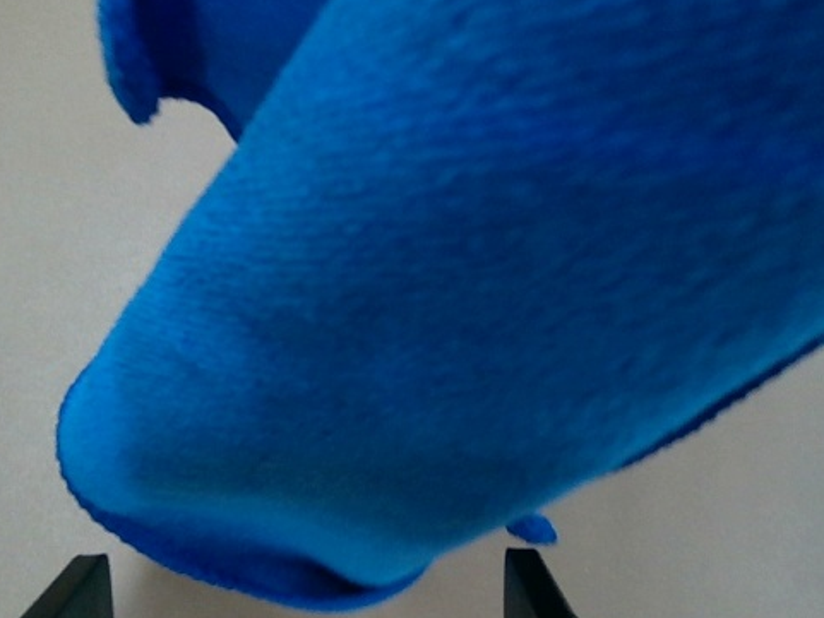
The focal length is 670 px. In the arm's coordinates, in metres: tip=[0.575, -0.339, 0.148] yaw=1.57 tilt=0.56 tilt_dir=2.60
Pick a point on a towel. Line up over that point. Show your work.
Towel: at (555, 185)
Where the gripper would land: (311, 564)
Offset right in the picture: about 0.000 m
Offset up in the picture: about 0.038 m
Picture right, in the arm's axes = (cos(yaw), sin(yaw)) = (cos(1.57), sin(1.57)) = (0.001, 1.000)
Picture up, in the arm's axes = (-sin(yaw), cos(yaw)) = (-1.000, 0.001)
Move = offset right * picture right + offset up * picture up = 0.000 * (0.001, 1.000) + 0.038 * (-1.000, 0.001) = (-0.038, 0.000) m
Goal = tip + move = (0.575, -0.339) + (-0.038, 0.000) = (0.537, -0.339) m
Distance to move = sqrt((-0.038)^2 + 0.000^2) = 0.038 m
Lined up before the move (within 0.02 m)? 0.038 >= 0.02, so no
